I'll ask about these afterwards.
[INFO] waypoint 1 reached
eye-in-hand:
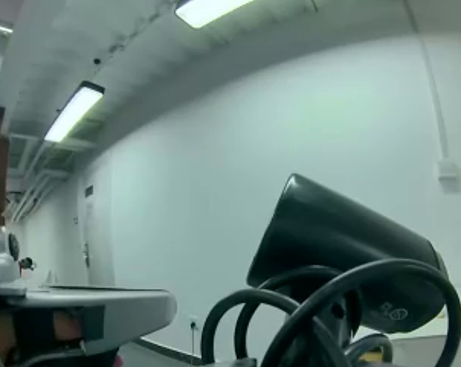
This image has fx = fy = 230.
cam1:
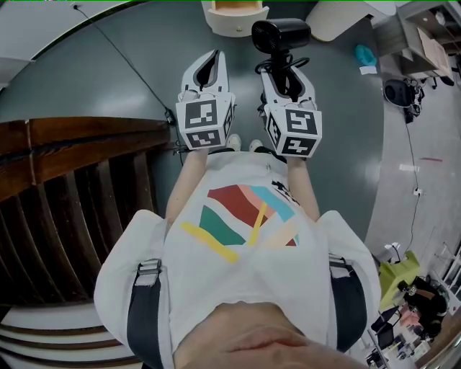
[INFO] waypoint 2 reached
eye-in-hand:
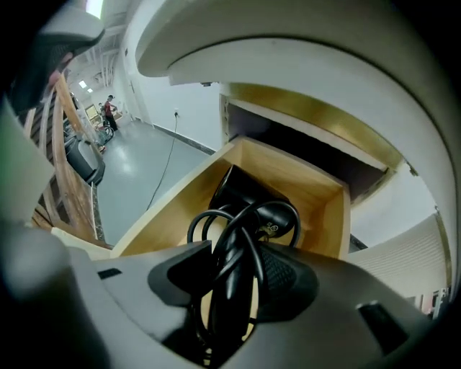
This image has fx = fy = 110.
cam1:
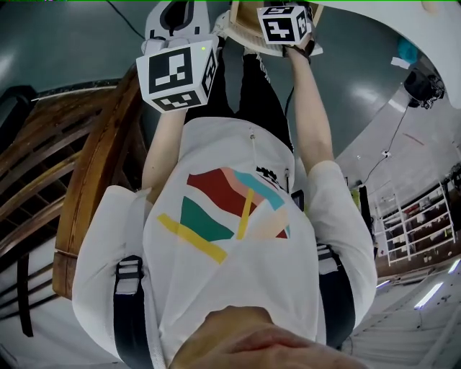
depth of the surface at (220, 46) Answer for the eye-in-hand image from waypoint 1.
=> 1.90 m
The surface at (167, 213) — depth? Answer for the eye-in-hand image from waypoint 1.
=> 1.94 m
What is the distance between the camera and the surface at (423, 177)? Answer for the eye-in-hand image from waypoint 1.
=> 0.89 m
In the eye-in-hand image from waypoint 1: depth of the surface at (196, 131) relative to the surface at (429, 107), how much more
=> 0.95 m
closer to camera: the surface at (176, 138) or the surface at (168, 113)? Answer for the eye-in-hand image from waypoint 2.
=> the surface at (168, 113)
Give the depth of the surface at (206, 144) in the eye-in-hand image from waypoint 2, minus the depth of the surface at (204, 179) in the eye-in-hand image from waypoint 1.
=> -0.67 m
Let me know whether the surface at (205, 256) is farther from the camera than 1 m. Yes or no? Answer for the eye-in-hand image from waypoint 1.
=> yes
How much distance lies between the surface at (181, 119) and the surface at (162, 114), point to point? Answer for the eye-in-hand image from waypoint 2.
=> 0.56 m
